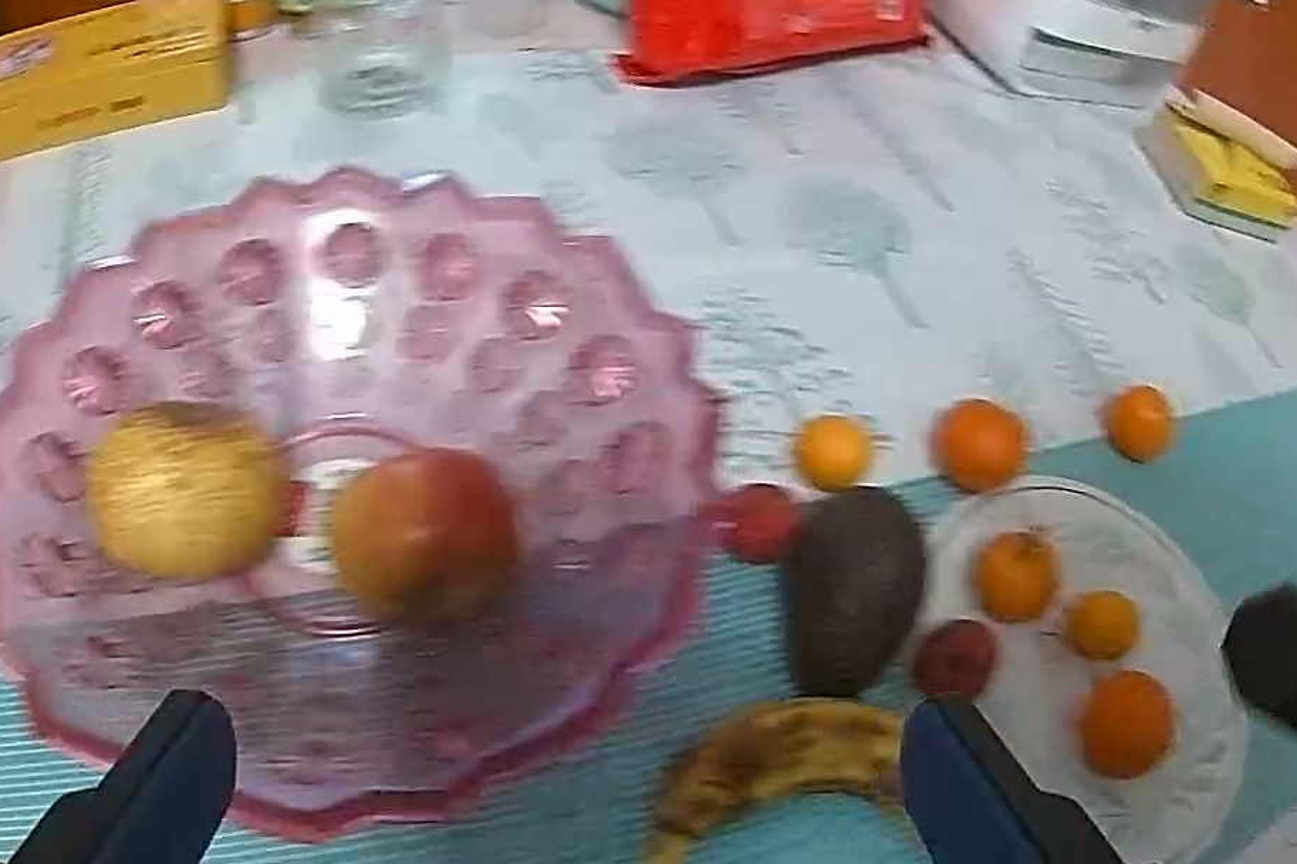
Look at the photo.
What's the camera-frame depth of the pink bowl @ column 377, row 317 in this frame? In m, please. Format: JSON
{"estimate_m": 0.378}
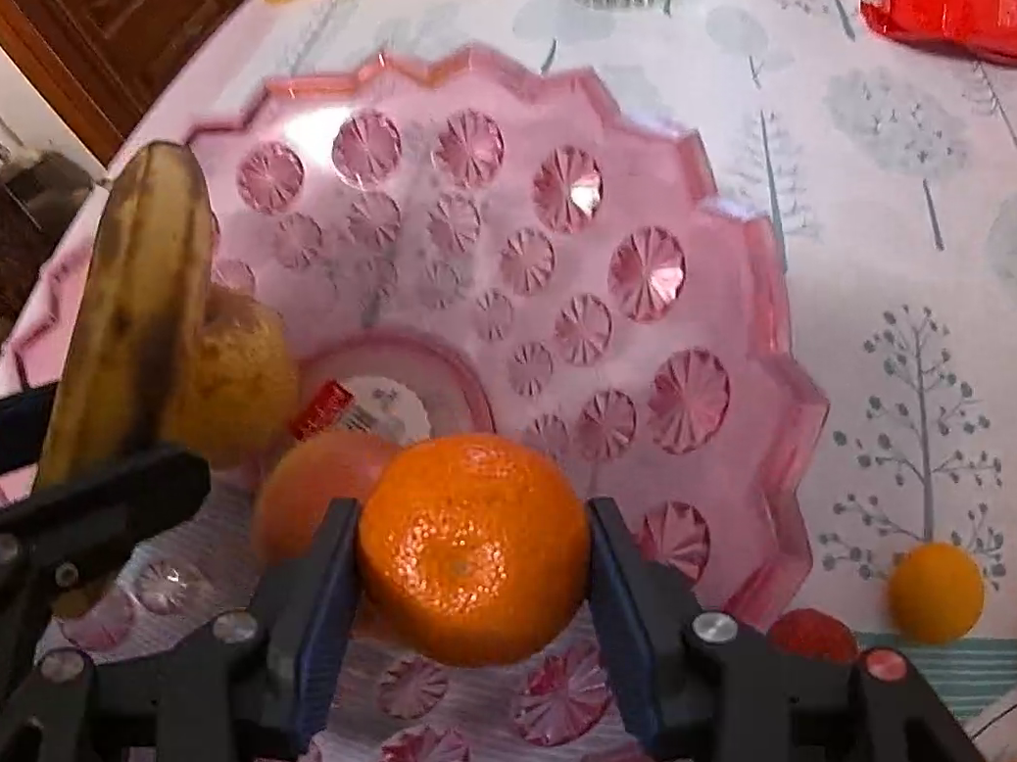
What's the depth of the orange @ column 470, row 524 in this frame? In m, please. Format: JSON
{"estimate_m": 0.099}
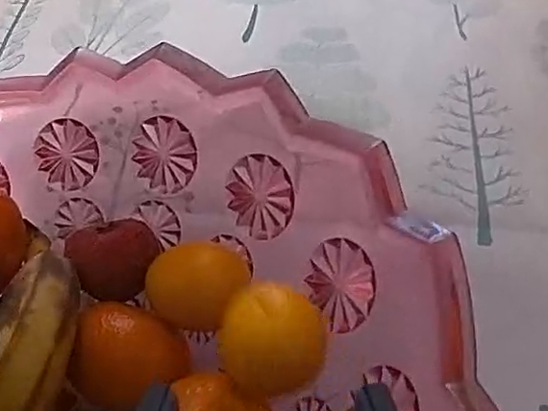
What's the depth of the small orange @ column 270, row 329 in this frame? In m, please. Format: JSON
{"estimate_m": 0.168}
